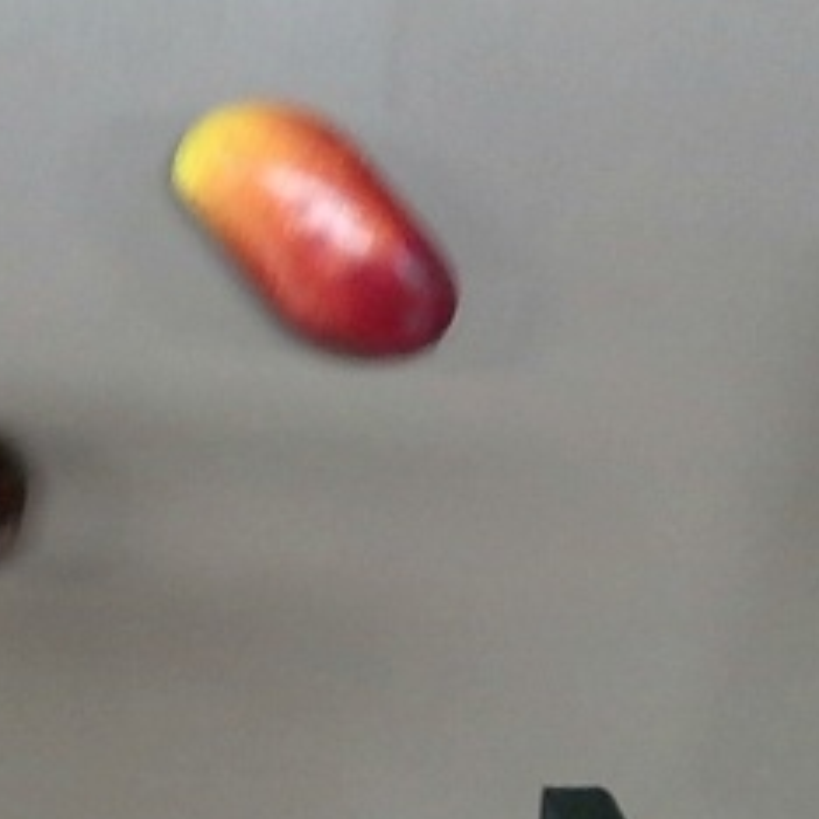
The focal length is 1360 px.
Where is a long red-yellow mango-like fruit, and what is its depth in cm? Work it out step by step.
Position in the image: (281, 190)
Opposite edges: (215, 110), (415, 348)
Size in the image = sqrt((415 - 215)^2 + (348 - 110)^2) = 311 px
Physical size ≈ 11.7 cm
Distance from the camera = focal length * physical size / size in the image = 1360 * 11.7 / 311 = 51.2 cm
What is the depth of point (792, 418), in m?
0.566
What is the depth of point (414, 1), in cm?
53.4
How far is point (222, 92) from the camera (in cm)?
53.7
